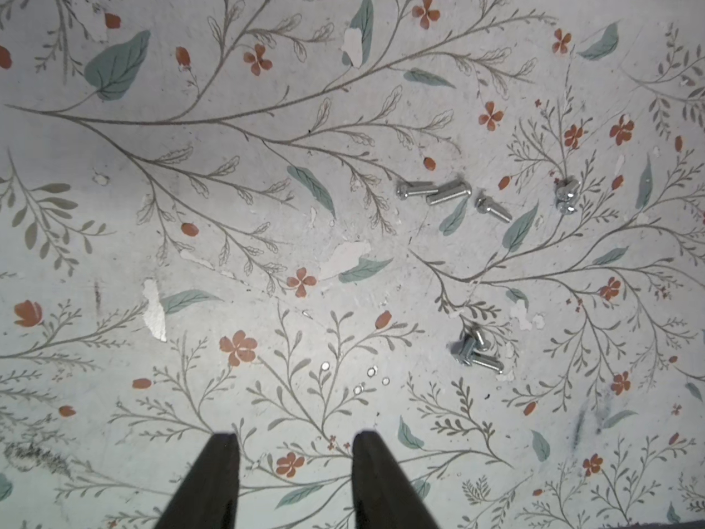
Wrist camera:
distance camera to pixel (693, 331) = 31.0 centimetres.
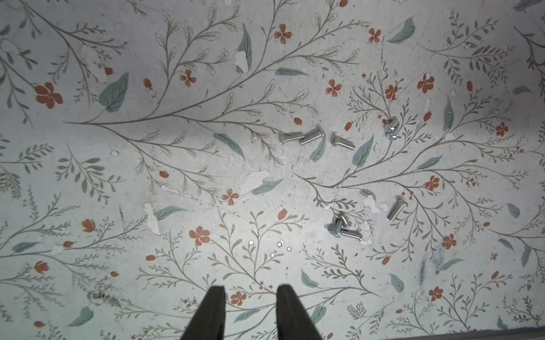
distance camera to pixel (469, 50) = 22.4 centimetres.
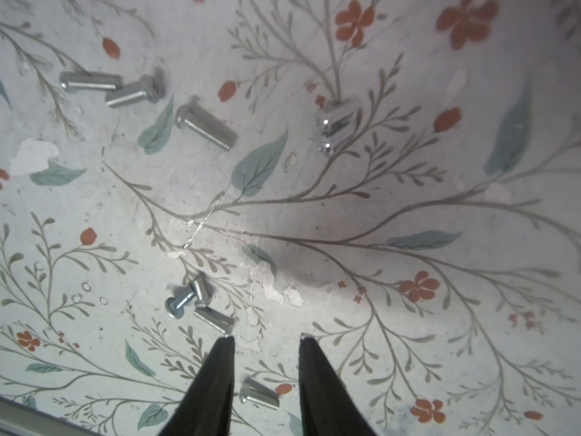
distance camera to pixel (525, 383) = 13.8 centimetres.
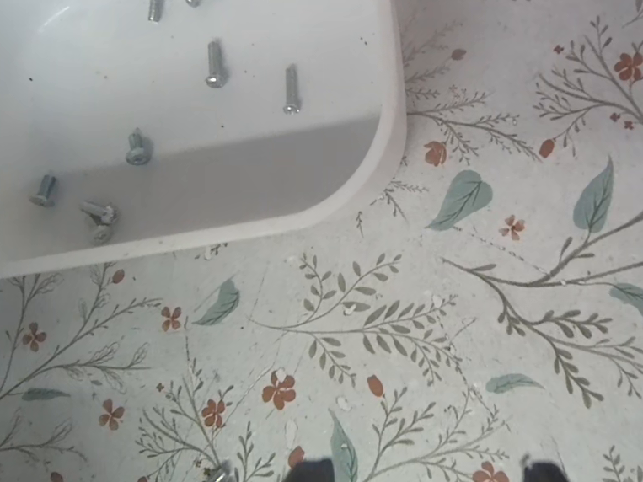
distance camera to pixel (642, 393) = 22.7 centimetres.
